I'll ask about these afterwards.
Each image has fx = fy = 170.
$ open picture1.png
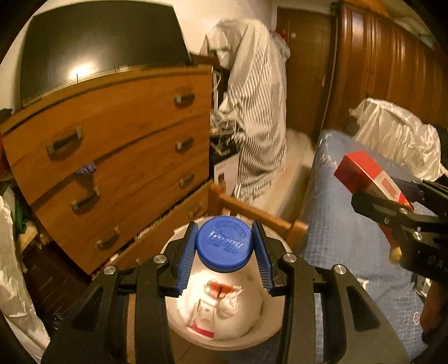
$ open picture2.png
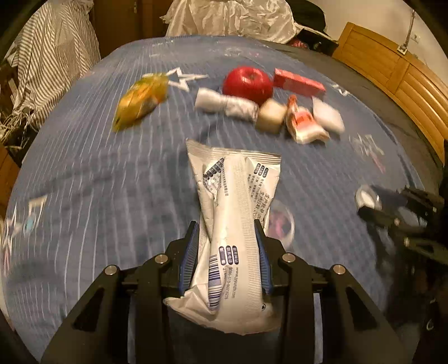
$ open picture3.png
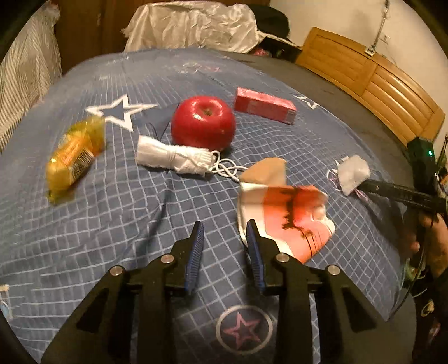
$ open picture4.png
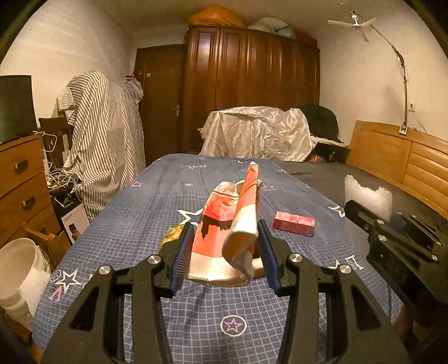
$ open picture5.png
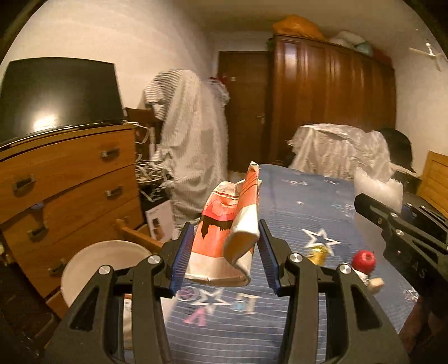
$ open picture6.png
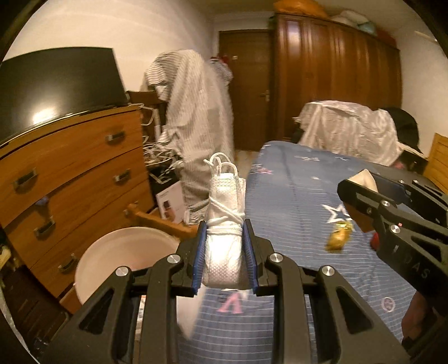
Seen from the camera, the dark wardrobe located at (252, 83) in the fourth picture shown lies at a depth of 1857 millimeters.
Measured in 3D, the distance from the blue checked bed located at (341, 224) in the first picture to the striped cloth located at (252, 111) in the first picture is 921 millimeters.
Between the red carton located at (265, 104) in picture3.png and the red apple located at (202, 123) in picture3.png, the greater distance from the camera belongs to the red carton.
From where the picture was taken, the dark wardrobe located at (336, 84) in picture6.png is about 1457 millimeters away.
